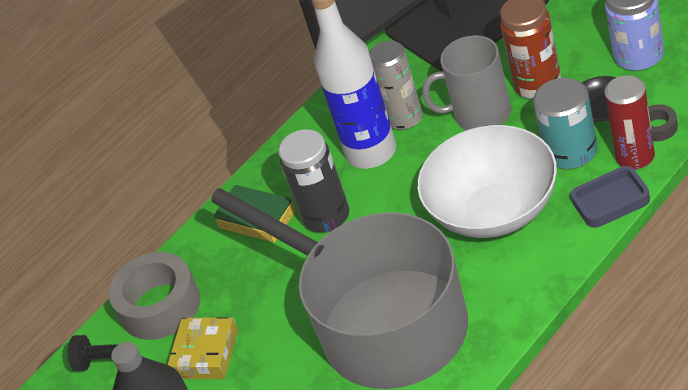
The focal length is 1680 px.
### How far is the bolt seen at (86,353) from me, looking through this camera (m)? Leave out the unit.
2.24

### Compute the depth of the pot seen at (376,293) in camera coordinates. I need it in m. Leave out the unit.
2.23

### Check if the surface at (46,157) is closer to camera than the surface at (418,289).
nope

### Where along the depth axis is the jar seen at (529,45), counting from the camera (m)? Leave out the unit.
2.33

### What's the z-distance of the surface at (48,176) from the camera (m)? Leave out the unit.
3.88

### Depth of the surface at (352,270) from the viewer (m)? Leave out the unit.
2.23

